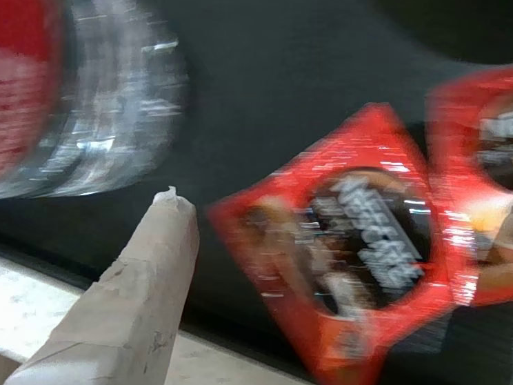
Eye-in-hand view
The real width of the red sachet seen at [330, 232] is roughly 5.6 centimetres.
